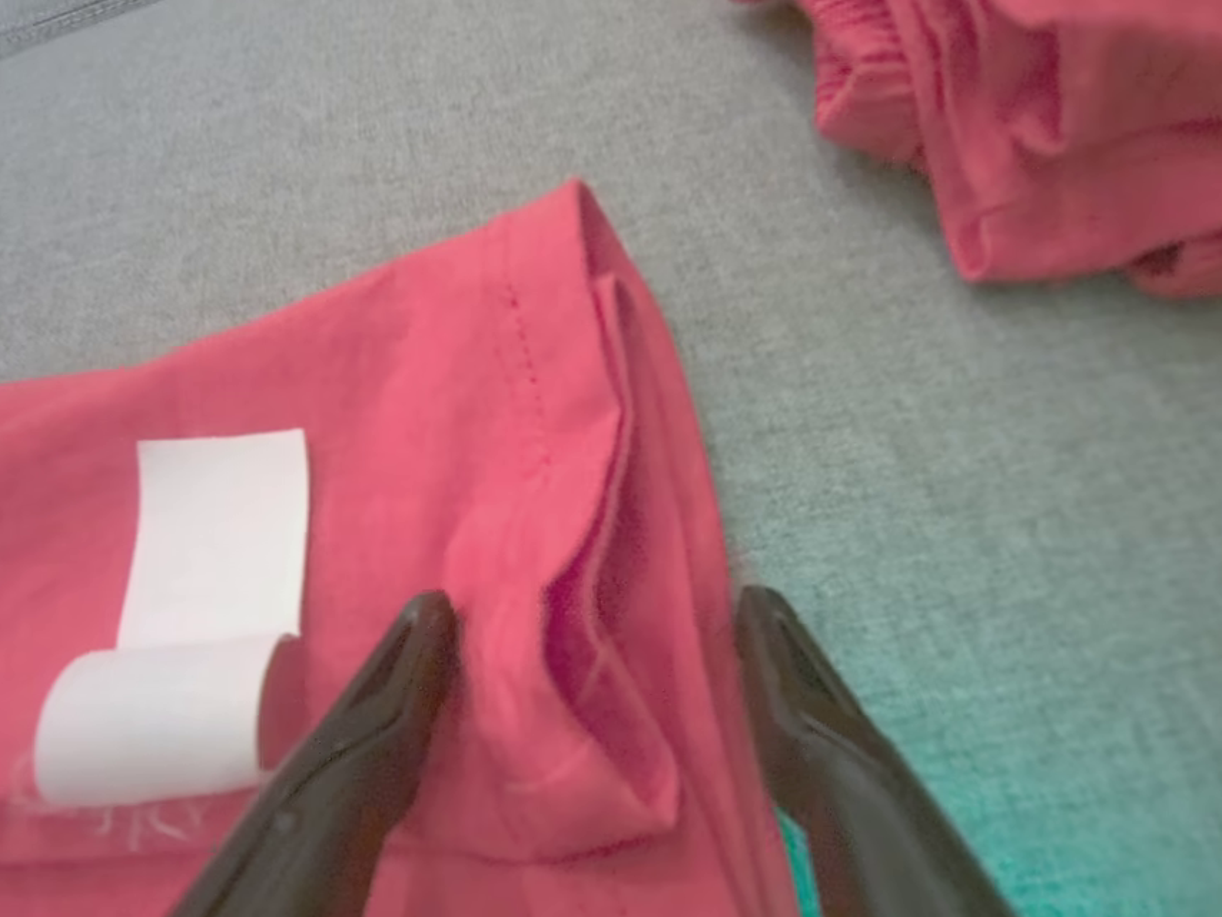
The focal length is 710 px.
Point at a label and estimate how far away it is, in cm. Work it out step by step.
Position in the image: (218, 541)
Opposite edges: (136, 803), (229, 436)
Span in the image = sqrt((229 - 136)^2 + (803 - 436)^2) = 379 px
True span ≈ 5.9 cm
Distance = focal length * true span / span in the image = 710 * 5.9 / 379 = 11.1 cm
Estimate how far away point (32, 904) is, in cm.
9.9
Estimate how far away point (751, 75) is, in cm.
14.9
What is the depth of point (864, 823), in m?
0.068
